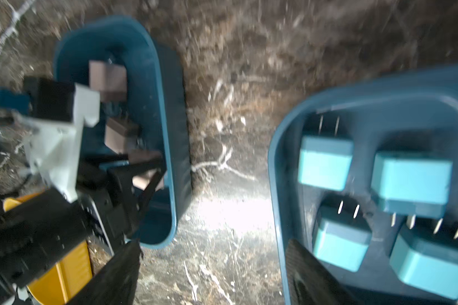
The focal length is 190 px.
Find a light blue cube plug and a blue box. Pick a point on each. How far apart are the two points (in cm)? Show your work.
Light blue cube plug: pixel (326, 153), depth ≈ 17.0 cm
Blue box: pixel (430, 254), depth ≈ 15.7 cm
Gap across the image ≈ 11.1 cm
Depth gap = 17.0 − 15.7 = 1.3 cm
Straight-line distance = √(gap across the image² + depth gap²) = √(11.1² + 1.3²) = 11.2 cm
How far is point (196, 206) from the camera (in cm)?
27.6
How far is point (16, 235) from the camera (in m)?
0.134
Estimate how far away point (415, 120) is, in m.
0.162
